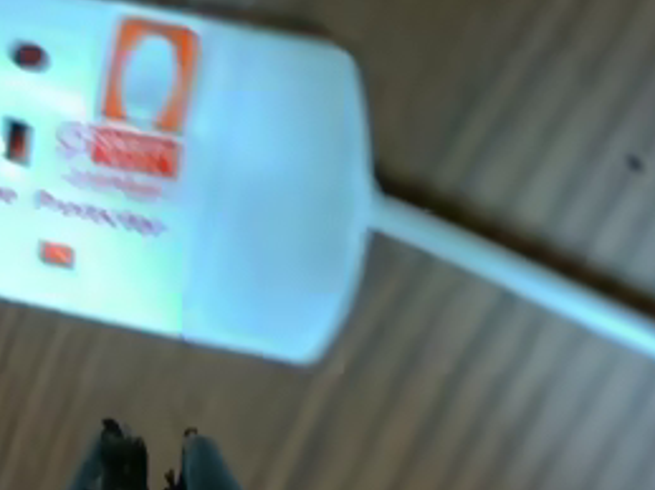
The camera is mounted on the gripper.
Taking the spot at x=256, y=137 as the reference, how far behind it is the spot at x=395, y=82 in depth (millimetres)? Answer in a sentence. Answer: Compared with the spot at x=256, y=137, the spot at x=395, y=82 is farther from the lens by 25 mm.
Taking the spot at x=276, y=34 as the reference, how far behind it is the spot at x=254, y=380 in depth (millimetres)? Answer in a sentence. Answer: Compared with the spot at x=276, y=34, the spot at x=254, y=380 is farther from the lens by 45 mm.
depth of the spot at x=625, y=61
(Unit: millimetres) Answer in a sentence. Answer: The spot at x=625, y=61 appears at a camera distance of 181 mm.
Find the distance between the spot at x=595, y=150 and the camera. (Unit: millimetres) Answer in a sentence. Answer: From the viewpoint of this photo, the spot at x=595, y=150 is 188 mm away.
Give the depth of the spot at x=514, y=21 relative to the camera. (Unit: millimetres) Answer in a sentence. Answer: The spot at x=514, y=21 sits 176 mm from the camera.
